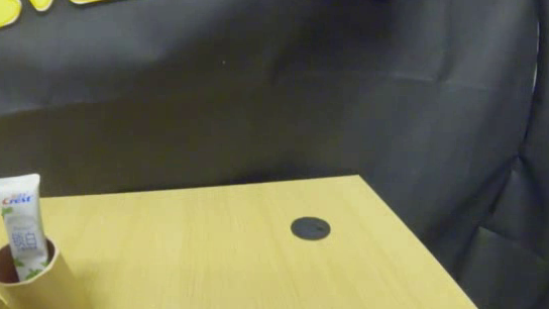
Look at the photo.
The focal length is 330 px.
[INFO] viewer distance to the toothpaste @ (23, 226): 0.22 m.
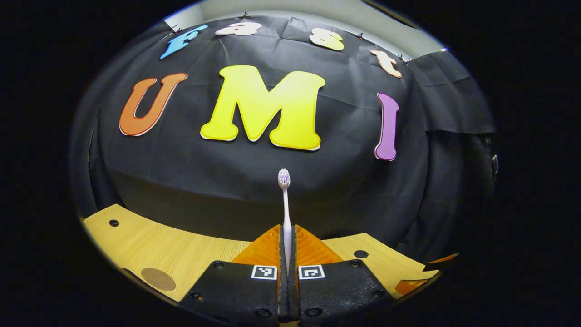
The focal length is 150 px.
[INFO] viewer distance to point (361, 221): 0.53 m.
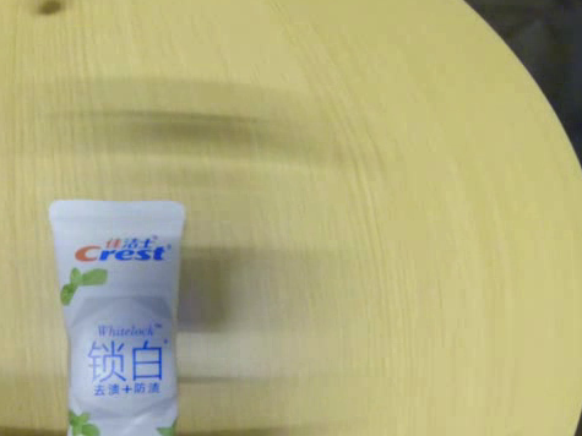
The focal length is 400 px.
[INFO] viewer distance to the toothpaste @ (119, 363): 0.10 m.
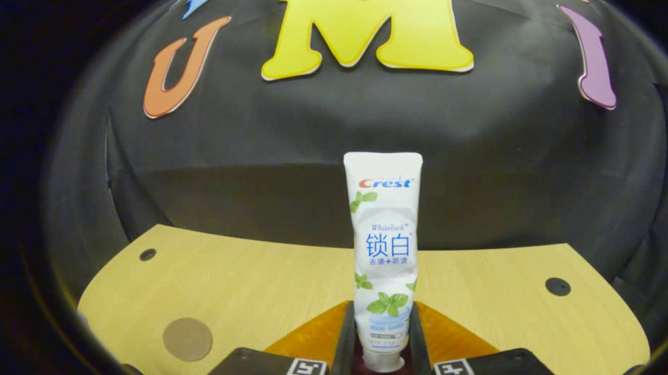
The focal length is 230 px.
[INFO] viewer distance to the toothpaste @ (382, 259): 0.11 m.
